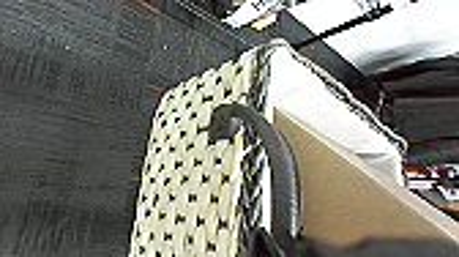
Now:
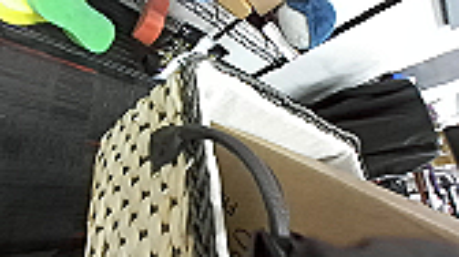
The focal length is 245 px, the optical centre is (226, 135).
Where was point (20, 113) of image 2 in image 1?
[85, 46]
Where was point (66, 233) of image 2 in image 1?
[124, 174]
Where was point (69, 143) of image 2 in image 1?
[130, 85]
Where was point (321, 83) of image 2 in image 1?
[394, 51]
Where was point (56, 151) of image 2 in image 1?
[117, 91]
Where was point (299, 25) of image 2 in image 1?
out of view
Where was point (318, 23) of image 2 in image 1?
out of view
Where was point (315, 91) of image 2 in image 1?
[383, 60]
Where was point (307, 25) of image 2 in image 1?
out of view
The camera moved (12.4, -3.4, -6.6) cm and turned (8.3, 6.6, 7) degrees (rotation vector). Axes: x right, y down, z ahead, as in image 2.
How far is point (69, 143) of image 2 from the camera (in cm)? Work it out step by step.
In image 1: (130, 85)
Lens distortion: small
Corrected for the turn = (130, 85) rotated by (-8.3, -6.6, -7) degrees = (94, 134)
Disparity in x = 94 - 69 = 25 px
Pixels from centre = 94 - 226 = -132 px
Depth = (focal length · move right - pixels from centre · move ahead) / disparity = (245 · 12.4 - (-132) · (-6.6)) / 25 = (3038 - 871.2) / 25 = 2166.8 / 25 = 86.7 cm
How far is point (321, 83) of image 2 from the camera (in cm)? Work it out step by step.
In image 1: (394, 51)
Lens distortion: small
Corrected for the turn = (394, 51) rotated by (-8.3, -6.6, -7) degrees = (342, 77)
Disparity in x = 342 - 321 = 21 px
Pixels from centre = 342 - 226 = 116 px
Depth = (focal length · move right - pixels from centre · move ahead) / disparity = (245 · 12.4 - 116 · (-6.6)) / 21 = (3038 - (-765.6)) / 21 = 3803.6 / 21 = 181.1 cm
